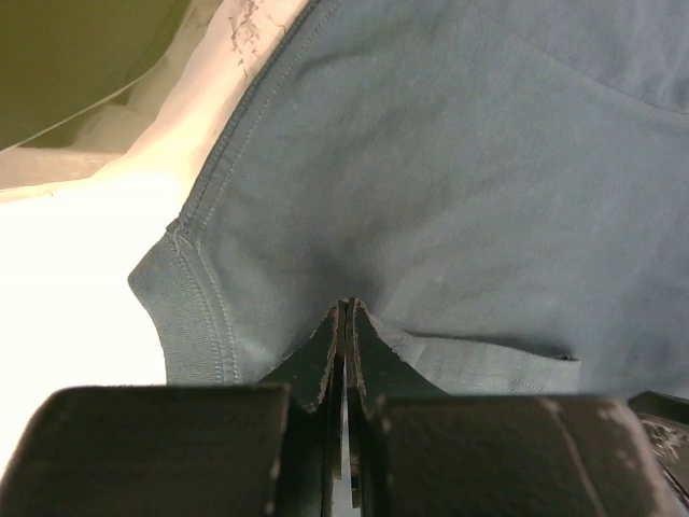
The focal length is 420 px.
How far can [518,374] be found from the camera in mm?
221

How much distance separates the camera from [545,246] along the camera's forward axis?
215 mm

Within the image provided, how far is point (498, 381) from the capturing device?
0.22m

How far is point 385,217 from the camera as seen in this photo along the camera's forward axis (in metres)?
0.20

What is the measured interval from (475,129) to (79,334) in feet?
0.65

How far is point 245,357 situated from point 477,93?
0.16 meters

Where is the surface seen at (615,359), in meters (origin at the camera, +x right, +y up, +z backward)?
(0.150, -0.056, -0.237)

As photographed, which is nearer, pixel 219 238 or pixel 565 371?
pixel 219 238

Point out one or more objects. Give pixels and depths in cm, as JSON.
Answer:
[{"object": "cloth", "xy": [484, 162], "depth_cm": 20.0}]

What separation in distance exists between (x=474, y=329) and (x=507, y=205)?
0.06 meters

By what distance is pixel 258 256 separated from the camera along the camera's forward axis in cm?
18.7

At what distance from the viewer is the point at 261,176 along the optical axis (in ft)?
0.59

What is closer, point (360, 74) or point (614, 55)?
point (360, 74)

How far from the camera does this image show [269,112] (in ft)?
0.58

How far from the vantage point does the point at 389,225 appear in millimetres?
196

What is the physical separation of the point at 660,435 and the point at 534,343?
0.216 feet

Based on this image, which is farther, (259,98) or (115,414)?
(259,98)

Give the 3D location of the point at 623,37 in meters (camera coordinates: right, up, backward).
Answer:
(0.133, 0.108, -0.202)
